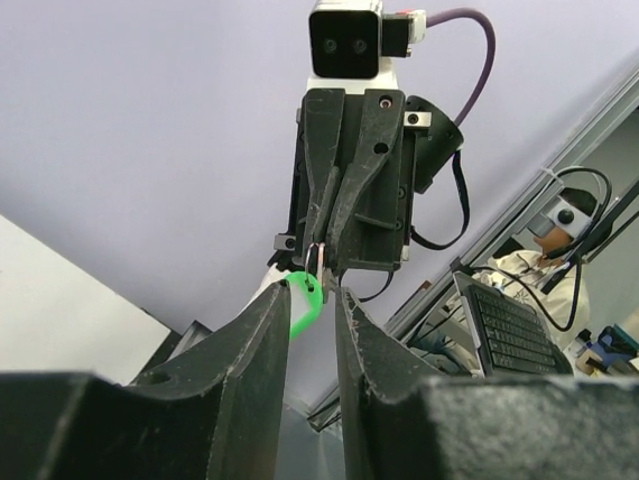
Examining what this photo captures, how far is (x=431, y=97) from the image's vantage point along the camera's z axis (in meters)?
0.654

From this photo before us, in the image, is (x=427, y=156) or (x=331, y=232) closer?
(x=331, y=232)

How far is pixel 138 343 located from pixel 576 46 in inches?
31.39

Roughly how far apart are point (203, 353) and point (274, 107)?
2.102ft

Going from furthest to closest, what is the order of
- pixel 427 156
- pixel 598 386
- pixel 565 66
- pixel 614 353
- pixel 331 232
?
pixel 614 353 > pixel 565 66 > pixel 427 156 > pixel 331 232 > pixel 598 386

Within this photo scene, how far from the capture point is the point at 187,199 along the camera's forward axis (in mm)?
740

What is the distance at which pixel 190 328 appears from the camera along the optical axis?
811 mm

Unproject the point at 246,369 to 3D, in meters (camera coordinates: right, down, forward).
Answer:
(-0.013, 0.023, 0.079)

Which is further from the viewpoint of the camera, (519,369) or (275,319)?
(519,369)

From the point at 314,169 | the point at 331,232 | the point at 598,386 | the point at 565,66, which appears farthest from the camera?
the point at 565,66

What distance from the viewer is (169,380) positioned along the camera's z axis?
7.1 centimetres

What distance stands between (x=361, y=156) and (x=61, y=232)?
724 millimetres

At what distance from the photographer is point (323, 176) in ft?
0.699

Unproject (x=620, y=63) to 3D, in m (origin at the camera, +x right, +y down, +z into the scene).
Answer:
(0.435, -0.255, 0.625)

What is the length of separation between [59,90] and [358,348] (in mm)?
776

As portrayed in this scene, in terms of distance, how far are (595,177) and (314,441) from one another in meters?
0.638

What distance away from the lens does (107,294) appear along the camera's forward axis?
2.435ft

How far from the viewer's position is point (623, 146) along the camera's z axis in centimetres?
376.1

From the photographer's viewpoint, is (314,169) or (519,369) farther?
(519,369)

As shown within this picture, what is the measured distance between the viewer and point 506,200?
27.51 inches

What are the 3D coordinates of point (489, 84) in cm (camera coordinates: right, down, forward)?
(25.1, -22.9, 64.5)

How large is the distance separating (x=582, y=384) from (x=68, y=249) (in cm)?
87.8

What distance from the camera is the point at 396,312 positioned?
0.781m
